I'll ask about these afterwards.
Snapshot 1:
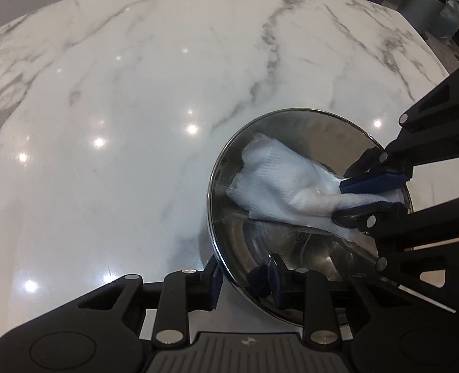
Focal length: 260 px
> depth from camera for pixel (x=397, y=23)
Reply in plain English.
15.9 in or so.
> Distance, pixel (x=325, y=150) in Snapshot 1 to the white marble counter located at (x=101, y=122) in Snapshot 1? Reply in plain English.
About 7.7 in apart.
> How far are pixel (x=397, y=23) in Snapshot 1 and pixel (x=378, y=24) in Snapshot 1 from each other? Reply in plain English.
Roughly 3.8 in in a straight line.
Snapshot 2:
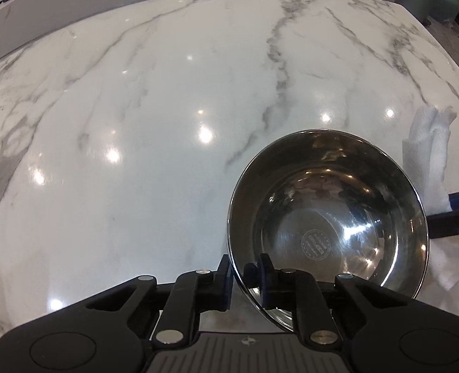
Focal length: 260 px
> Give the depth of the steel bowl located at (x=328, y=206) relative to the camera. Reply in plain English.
About 7.1 in from the camera.
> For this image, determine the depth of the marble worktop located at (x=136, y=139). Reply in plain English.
Approximately 9.4 in.
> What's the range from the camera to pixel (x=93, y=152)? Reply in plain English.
Its depth is about 9.2 in.
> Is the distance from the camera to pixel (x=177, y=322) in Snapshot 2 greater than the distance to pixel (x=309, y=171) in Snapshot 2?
No
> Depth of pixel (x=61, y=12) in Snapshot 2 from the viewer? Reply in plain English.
It's about 17.1 in away.
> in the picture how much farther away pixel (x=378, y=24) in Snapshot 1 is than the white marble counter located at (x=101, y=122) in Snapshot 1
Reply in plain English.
My estimate is 6.1 in.
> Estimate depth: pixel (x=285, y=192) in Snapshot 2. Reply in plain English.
About 6.6 in.
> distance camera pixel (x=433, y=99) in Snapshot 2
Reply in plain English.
I'd estimate 11.1 in.
